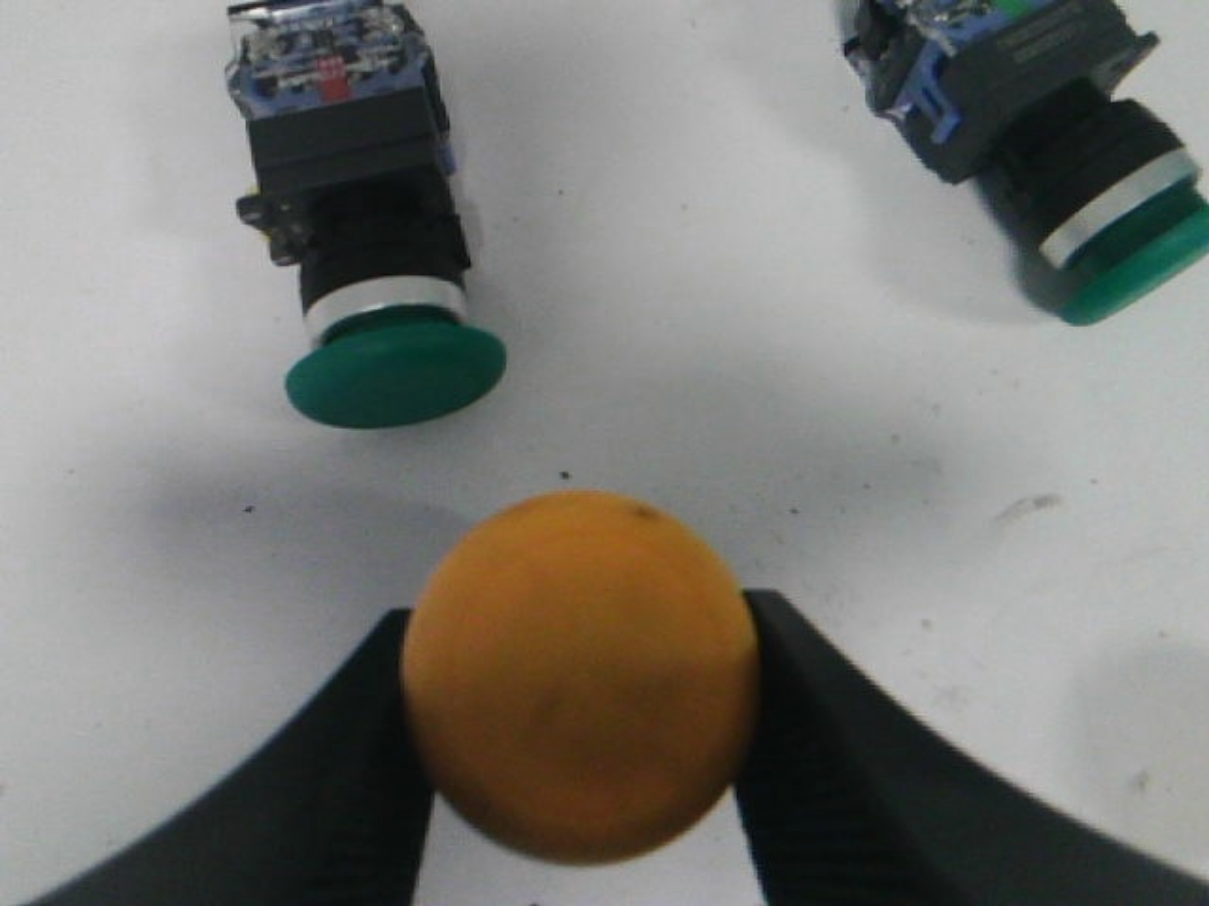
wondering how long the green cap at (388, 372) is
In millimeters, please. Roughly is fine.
37
